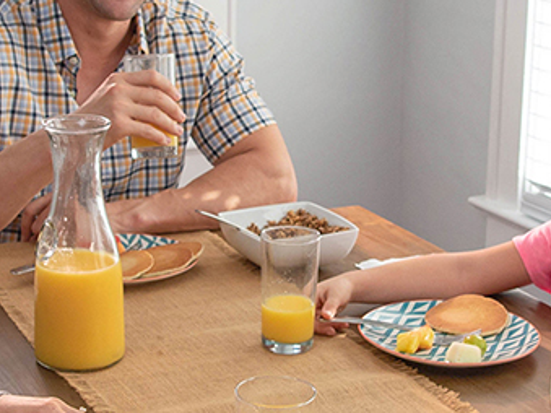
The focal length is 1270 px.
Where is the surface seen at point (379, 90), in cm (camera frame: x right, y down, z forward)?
(29, -32, 350)

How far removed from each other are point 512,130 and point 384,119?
23.8 inches

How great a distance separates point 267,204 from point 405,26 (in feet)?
4.94

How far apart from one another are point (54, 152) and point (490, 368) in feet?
1.59

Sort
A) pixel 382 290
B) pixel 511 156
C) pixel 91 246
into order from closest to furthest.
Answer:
pixel 91 246, pixel 382 290, pixel 511 156

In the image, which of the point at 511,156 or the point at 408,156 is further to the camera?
the point at 408,156

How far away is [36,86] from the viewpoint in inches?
80.6

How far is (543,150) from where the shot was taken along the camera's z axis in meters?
2.92

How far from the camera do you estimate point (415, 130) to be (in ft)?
11.5

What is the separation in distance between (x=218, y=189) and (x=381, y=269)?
0.51 m

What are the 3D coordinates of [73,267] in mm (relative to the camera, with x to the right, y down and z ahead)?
(-194, 59, 1238)

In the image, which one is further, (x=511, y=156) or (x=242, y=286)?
(x=511, y=156)

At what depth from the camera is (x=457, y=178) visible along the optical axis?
3.31m

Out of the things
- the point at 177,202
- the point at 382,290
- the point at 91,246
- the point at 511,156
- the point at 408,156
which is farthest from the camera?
the point at 408,156

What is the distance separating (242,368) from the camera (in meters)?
1.27

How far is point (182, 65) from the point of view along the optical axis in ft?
7.13

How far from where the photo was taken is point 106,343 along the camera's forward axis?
1.26m

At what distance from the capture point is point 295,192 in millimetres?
2135

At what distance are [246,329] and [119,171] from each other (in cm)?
85

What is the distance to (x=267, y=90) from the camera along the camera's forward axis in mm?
3327

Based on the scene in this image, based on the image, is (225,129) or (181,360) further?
(225,129)

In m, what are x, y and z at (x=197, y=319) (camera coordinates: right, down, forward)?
(-0.09, 0.13, 1.43)

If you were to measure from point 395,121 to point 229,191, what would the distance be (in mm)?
1614
